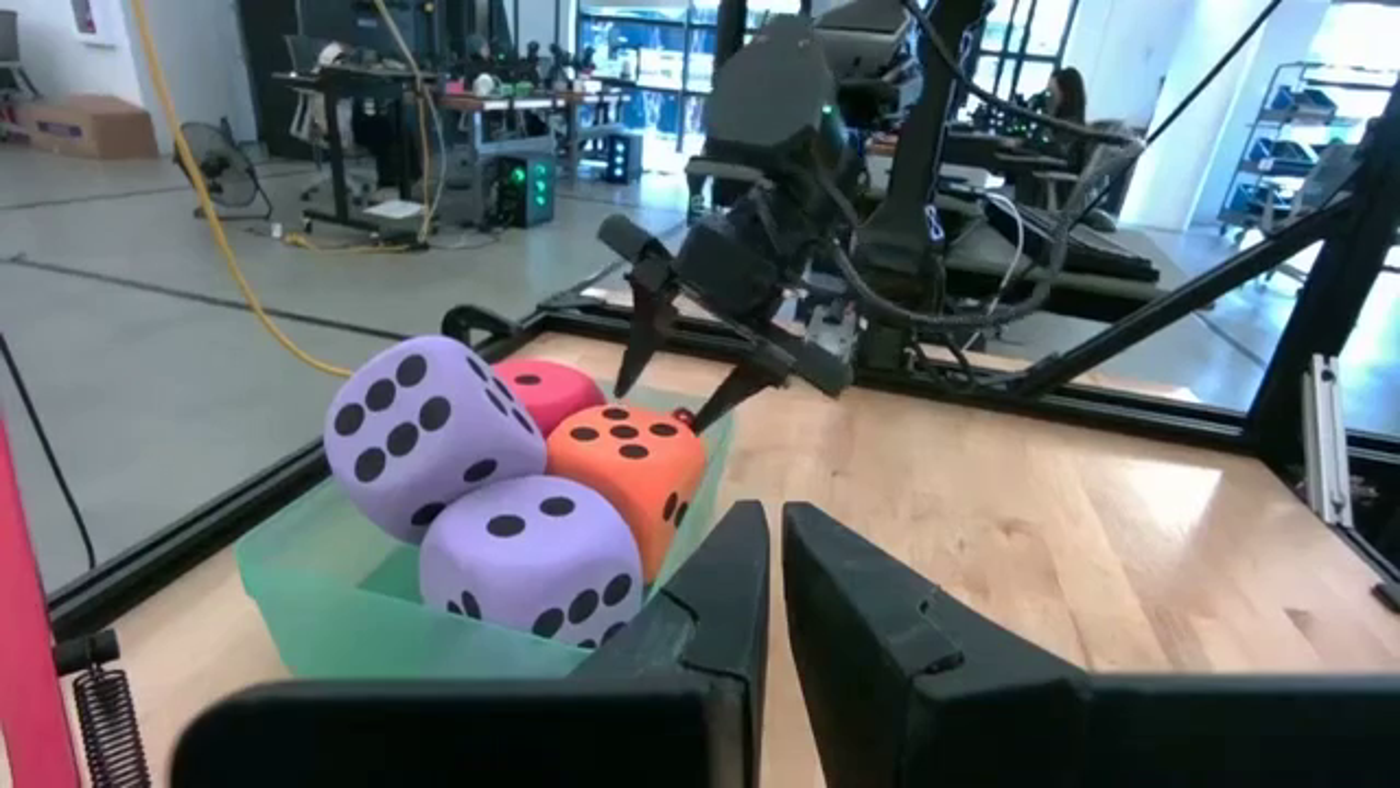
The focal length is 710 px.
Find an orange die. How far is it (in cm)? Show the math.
Location: (624, 449)
Edges: (583, 411), (681, 518)
Size in pixels = √((681 - 583)² + (518 - 411)²) = 145 px
Real size ≈ 8.7 cm
Depth = focal length · real size / size in pixels = 710 · 8.7 / 145 = 42.6 cm
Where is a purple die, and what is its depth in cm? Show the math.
Location: (434, 436)
Edges: (380, 355), (461, 496)
Size in pixels = √((461 - 380)² + (496 - 355)²) = 163 px
Real size ≈ 8.1 cm
Depth = focal length · real size / size in pixels = 710 · 8.1 / 163 = 35.3 cm
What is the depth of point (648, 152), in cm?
504.7
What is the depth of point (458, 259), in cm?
387.0
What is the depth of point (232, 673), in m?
0.334
